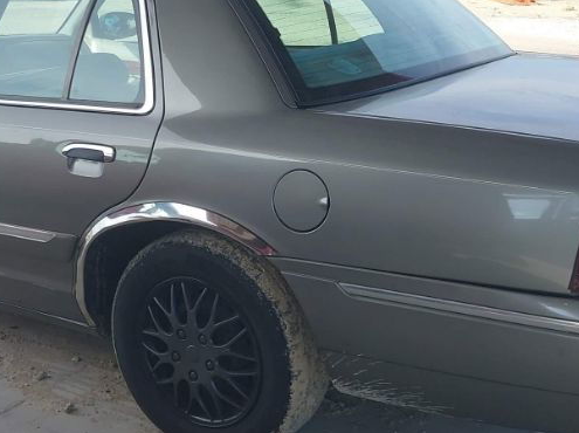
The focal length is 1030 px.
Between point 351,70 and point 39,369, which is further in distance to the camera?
point 39,369

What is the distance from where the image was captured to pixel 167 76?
3.16m

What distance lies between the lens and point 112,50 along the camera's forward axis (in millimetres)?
3345

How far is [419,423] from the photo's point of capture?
11.7 ft

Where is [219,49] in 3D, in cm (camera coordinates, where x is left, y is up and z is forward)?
(21, 51, 310)

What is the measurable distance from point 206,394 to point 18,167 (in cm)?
99

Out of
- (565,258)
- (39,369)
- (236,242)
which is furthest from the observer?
(39,369)

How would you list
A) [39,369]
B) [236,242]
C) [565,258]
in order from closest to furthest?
[565,258] → [236,242] → [39,369]

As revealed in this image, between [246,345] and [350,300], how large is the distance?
415 millimetres

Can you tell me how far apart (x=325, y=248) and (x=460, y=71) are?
993mm

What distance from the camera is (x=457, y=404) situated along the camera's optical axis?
9.16 ft

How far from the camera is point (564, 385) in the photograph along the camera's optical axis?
259 cm

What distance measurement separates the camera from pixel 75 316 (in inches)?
138

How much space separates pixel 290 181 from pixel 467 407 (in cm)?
76

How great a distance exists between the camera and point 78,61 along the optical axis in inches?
134

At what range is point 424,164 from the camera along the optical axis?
2684 millimetres

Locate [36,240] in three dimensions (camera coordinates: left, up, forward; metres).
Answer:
(0.85, -0.08, 3.42)

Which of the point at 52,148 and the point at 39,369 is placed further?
the point at 39,369

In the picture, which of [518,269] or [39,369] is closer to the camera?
[518,269]

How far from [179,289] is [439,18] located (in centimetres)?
147

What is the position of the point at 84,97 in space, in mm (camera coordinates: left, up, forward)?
(675, 391, 3342)

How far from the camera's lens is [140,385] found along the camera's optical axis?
3.32m

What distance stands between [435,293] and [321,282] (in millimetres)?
330
